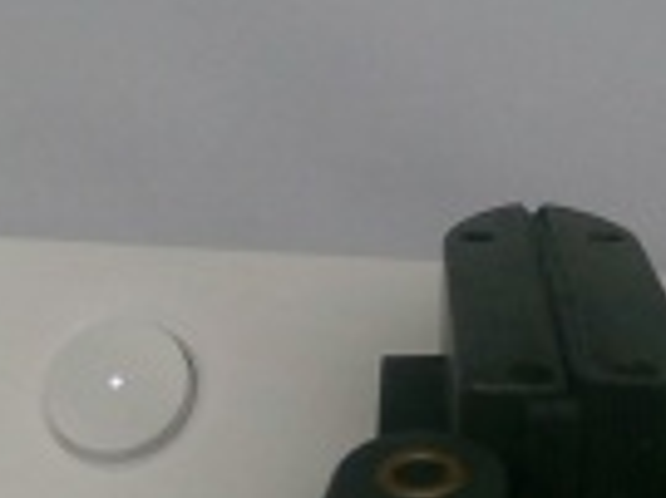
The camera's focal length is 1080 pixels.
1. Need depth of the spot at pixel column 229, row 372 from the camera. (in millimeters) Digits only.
112
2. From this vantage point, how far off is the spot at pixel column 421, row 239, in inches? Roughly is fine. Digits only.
6
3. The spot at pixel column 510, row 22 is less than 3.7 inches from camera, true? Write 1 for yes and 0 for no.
0
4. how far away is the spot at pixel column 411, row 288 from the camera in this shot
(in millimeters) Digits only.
115
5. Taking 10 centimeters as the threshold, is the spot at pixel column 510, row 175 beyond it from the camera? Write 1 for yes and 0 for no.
1
